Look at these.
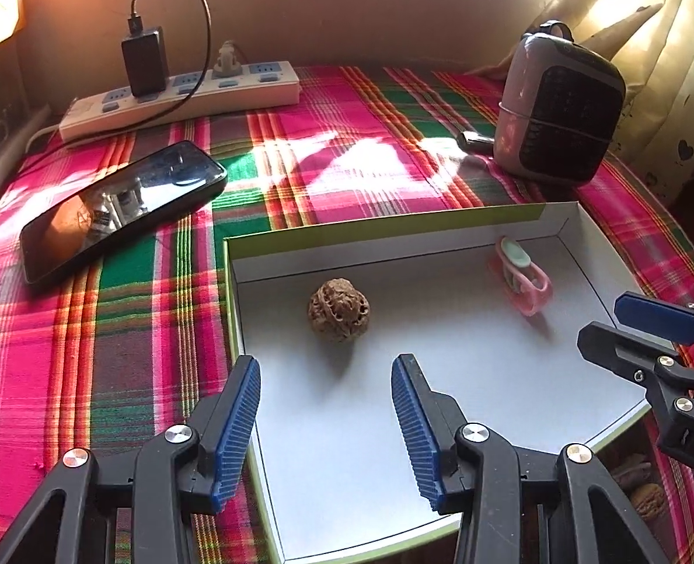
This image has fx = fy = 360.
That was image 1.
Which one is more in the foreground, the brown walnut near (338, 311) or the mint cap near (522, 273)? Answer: the brown walnut
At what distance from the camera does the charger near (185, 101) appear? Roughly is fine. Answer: 28 cm
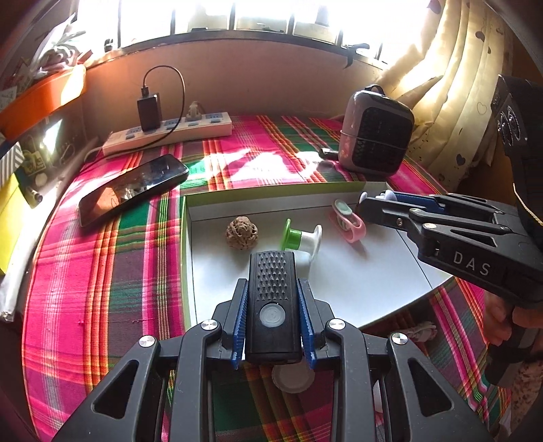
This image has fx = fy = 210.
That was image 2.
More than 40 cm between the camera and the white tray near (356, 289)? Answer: nope
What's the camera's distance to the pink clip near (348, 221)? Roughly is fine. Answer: 20 cm
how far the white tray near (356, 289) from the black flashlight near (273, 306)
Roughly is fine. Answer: 11 cm
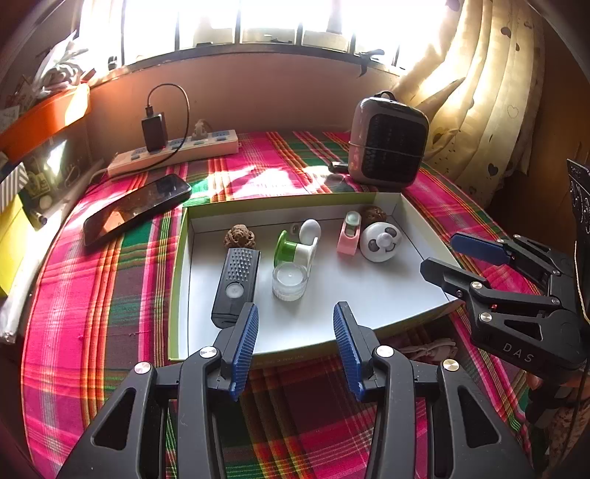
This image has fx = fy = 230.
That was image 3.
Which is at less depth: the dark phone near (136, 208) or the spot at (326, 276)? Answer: the spot at (326, 276)
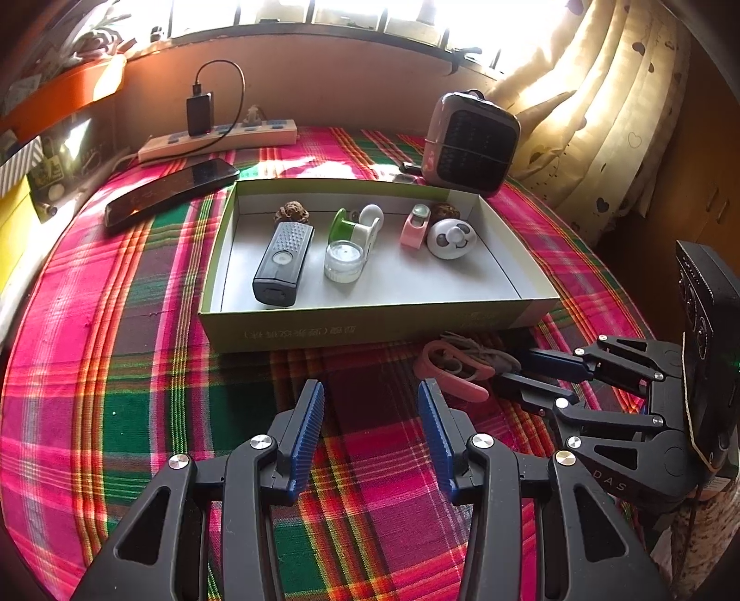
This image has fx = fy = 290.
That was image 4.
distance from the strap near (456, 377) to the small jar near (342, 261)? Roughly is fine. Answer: 10 cm
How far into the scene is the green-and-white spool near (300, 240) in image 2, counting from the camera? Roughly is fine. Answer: 17 cm
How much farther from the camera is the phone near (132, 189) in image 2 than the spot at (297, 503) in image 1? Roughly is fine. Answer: 9 cm
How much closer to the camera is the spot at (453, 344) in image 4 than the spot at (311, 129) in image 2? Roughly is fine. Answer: 25 cm
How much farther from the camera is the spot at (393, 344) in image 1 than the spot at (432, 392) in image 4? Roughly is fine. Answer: 7 cm
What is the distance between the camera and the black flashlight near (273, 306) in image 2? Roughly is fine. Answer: 10 cm
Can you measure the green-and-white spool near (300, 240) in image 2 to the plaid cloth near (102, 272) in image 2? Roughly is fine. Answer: 19 cm
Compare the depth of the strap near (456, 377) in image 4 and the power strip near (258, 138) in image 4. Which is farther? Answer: the power strip
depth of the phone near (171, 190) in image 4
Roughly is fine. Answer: 23 cm
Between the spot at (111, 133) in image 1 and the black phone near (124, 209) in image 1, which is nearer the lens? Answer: the black phone near (124, 209) in image 1
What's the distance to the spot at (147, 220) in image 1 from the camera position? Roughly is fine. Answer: 21 cm
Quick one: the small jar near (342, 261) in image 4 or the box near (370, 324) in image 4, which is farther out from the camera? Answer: the small jar
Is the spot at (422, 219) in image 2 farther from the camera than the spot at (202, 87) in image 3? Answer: nope
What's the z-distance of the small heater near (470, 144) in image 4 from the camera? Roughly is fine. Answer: 28 cm
